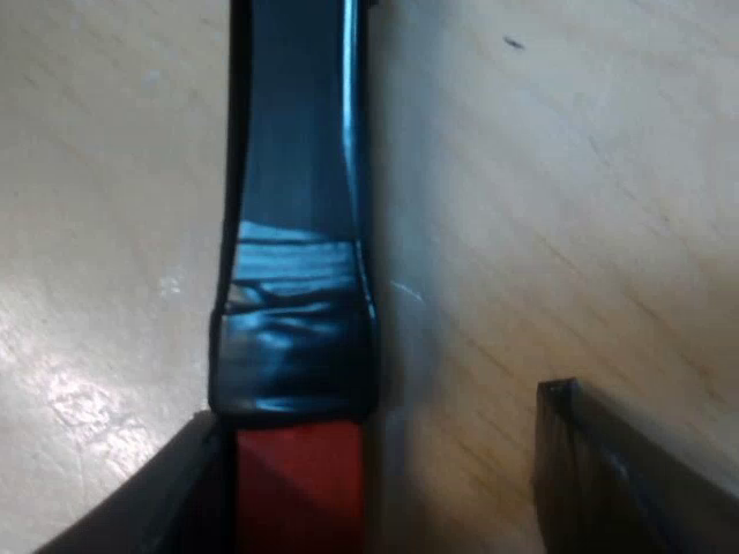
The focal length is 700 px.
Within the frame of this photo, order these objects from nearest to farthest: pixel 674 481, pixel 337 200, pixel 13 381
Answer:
pixel 674 481
pixel 337 200
pixel 13 381

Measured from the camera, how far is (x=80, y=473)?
12.3cm

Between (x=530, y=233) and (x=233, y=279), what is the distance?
0.054 metres

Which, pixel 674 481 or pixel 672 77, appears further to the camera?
pixel 672 77

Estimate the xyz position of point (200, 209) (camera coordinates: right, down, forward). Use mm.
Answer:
(-33, -15, 128)

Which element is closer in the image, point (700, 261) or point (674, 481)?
point (674, 481)

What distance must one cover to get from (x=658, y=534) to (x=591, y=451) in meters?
0.019

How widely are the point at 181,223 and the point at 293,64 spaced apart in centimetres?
3.9

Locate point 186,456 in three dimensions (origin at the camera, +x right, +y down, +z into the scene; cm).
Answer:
(-2.7, 2.3, 9.8)

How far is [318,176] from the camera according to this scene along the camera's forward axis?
4.08 inches

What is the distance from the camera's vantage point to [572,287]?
4.97 inches

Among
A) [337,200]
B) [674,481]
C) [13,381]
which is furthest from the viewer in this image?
[13,381]

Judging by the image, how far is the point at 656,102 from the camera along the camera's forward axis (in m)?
0.130

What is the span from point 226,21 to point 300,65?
0.123ft

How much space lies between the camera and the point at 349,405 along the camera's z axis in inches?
4.20

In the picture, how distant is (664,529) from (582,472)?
0.078ft

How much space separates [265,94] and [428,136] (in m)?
0.036

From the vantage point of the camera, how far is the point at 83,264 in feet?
0.417

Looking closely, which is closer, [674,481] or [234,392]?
[674,481]

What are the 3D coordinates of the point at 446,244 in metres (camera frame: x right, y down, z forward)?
(0.012, -0.008, 0.127)

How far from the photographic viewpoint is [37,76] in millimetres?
131

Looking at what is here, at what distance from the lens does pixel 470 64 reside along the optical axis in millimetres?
131

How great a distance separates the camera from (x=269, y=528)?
108 millimetres
